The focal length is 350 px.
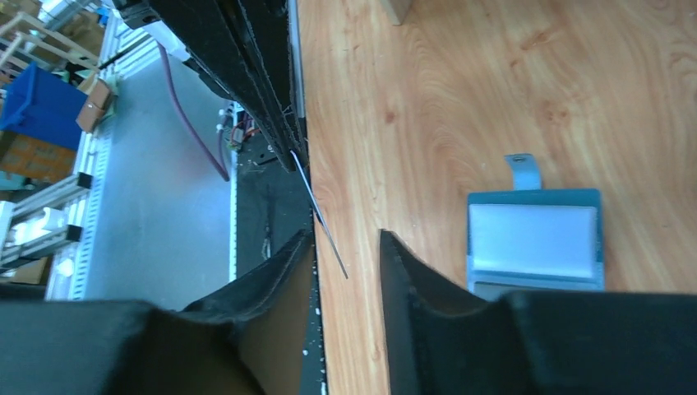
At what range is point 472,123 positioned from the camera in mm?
368

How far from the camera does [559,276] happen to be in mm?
281

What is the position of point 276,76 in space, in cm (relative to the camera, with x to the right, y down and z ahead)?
(-2.6, -4.5, 13.5)

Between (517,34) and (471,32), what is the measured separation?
51 mm

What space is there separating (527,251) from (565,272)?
3.2 cm

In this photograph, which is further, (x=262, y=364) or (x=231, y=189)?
(x=231, y=189)

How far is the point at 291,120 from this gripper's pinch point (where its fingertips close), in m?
0.053

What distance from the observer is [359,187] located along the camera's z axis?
1.345 feet

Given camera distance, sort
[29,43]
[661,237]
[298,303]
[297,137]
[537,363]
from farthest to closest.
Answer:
[29,43]
[661,237]
[297,137]
[298,303]
[537,363]

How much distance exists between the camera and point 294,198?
44.5cm

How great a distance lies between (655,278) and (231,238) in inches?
17.33

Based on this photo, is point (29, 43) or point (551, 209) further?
point (29, 43)

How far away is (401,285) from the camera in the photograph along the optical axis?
3.44 inches

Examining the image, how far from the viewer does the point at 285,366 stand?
3.50 inches

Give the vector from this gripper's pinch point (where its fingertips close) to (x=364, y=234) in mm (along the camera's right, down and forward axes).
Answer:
(27, 24, 239)

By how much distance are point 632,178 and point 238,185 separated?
0.440 metres

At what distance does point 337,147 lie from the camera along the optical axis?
17.43 inches

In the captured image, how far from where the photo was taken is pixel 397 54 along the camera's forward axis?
1.455 feet

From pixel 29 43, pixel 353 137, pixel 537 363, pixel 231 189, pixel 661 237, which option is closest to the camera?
pixel 537 363

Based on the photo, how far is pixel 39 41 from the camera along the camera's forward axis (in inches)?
99.25

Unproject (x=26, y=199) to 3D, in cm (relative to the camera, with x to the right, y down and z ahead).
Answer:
(-70.4, 0.9, 77.2)

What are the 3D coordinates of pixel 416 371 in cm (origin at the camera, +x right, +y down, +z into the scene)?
(1.4, 3.5, 6.9)

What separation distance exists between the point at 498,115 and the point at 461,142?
45 mm

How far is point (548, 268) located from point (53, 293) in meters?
0.798

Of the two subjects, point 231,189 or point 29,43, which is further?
point 29,43

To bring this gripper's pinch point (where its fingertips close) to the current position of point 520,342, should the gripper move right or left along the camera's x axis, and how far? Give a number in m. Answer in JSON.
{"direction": "right", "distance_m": 0.023}

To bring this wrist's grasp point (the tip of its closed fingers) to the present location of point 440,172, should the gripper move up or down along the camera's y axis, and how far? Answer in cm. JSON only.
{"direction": "up", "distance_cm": 4.2}
